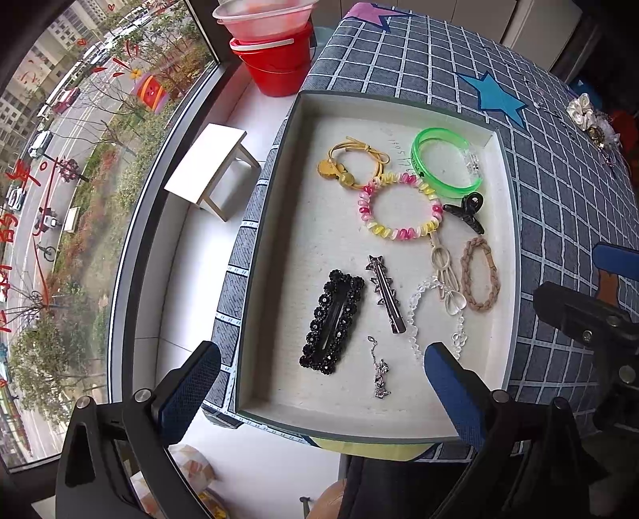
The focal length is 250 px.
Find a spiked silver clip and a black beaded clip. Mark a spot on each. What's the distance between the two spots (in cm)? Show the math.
Spiked silver clip: at (385, 294), depth ≈ 18.6 cm
Black beaded clip: at (334, 321), depth ≈ 18.8 cm
Gap across the image ≈ 4.6 cm
Depth gap = 18.8 − 18.6 = 0.2 cm
Total distance = √(gap across the image² + depth gap²) = √(4.6² + 0.2²) = 4.6 cm
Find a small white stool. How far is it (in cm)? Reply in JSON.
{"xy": [212, 168], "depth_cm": 65.7}
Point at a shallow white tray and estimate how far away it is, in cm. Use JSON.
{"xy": [276, 192], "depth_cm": 19.2}
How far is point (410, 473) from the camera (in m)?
0.17
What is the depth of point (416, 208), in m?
0.20
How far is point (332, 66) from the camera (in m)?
0.24
